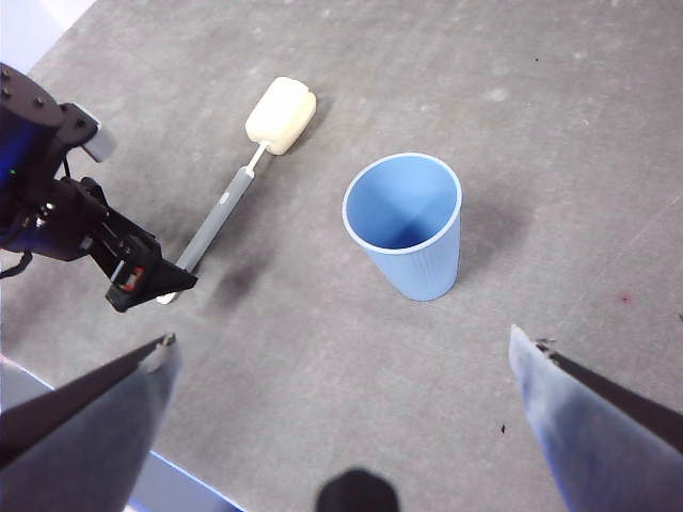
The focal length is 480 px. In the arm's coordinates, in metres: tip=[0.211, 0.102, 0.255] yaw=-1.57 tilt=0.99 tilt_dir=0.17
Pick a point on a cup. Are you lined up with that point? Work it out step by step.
Cup: pixel (403, 200)
Going straight down, the gripper lands at: (434, 489)
Error right in the picture ≈ 0.001 m
Error up in the picture ≈ 0.199 m
Picture right, in the arm's axes = (cos(yaw), sin(yaw)) = (cos(-1.57), sin(-1.57)) = (0.001, -1.000)
Picture up, in the arm's axes = (-sin(yaw), cos(yaw)) = (1.000, 0.001)
Move = error right × picture right + error up × picture up = 0.001 × (0.001, -1.000) + 0.199 × (1.000, 0.001) = (0.199, -0.001) m
New position = tip + move = (0.211, 0.102) + (0.199, -0.001) = (0.410, 0.101) m
Length of the move = √(0.199² + (-0.001)²) = 0.199 m
Lined up (within 0.02 m)? 0.199 ≥ 0.02, so no
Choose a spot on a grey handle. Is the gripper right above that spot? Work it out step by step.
Grey handle: pixel (209, 228)
Going straight down, the gripper lands at: (434, 489)
Error right in the picture ≈ -0.209 m
Error up in the picture ≈ 0.249 m
Picture right, in the arm's axes = (cos(yaw), sin(yaw)) = (cos(-1.57), sin(-1.57)) = (0.001, -1.000)
Picture up, in the arm's axes = (-sin(yaw), cos(yaw)) = (1.000, 0.001)
Move = error right × picture right + error up × picture up = -0.209 × (0.001, -1.000) + 0.249 × (1.000, 0.001) = (0.249, 0.209) m
New position = tip + move = (0.211, 0.102) + (0.249, 0.209) = (0.460, 0.311) m
Length of the move = √(0.249² + 0.209²) = 0.325 m
Lined up (within 0.02 m)? 0.325 ≥ 0.02, so no
